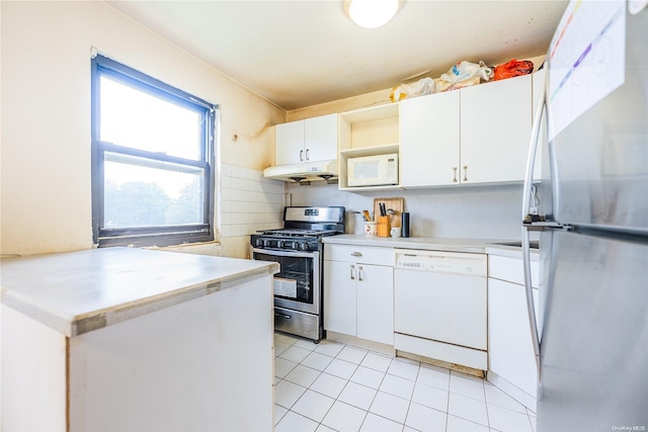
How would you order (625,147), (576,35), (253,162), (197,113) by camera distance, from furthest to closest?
1. (253,162)
2. (197,113)
3. (576,35)
4. (625,147)

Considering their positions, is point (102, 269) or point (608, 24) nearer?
point (608, 24)

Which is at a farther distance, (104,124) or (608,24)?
(104,124)

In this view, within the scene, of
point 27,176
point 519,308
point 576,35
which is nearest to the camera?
point 576,35

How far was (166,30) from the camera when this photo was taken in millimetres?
1737

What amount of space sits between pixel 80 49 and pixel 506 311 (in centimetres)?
292

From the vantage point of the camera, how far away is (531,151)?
91 cm

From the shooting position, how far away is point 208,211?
2258 mm

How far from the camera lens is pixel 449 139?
200 cm

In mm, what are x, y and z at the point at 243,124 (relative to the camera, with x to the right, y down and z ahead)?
(-792, -897, 2484)

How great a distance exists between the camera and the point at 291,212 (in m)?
2.94

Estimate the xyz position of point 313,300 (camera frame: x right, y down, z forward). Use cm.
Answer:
(-9, 75, 222)

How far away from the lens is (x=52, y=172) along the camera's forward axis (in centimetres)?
130

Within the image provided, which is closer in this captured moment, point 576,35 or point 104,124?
point 576,35

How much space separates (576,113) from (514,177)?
55.1 inches

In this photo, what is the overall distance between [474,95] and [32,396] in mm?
2580

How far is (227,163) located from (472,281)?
2204 millimetres

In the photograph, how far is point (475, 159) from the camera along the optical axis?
1.93 m

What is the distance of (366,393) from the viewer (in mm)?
1579

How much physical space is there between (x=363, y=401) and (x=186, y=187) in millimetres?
2024

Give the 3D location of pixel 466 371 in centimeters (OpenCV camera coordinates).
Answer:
(100, 109, 177)

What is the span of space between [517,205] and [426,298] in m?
1.07

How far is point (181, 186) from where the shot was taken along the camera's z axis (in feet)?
6.79
